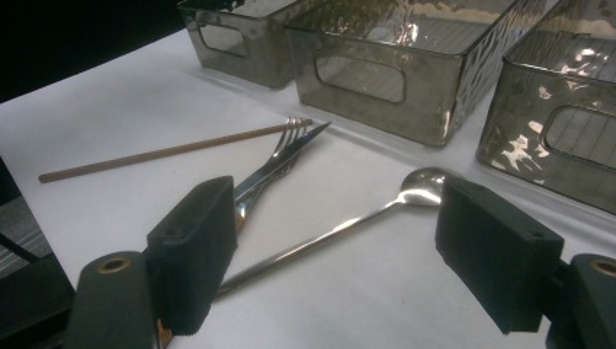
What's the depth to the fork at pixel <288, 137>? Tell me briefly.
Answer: It's 11.2 inches away.
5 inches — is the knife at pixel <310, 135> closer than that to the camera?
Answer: No
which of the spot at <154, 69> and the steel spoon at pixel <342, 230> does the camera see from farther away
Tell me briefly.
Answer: I think the spot at <154, 69>.
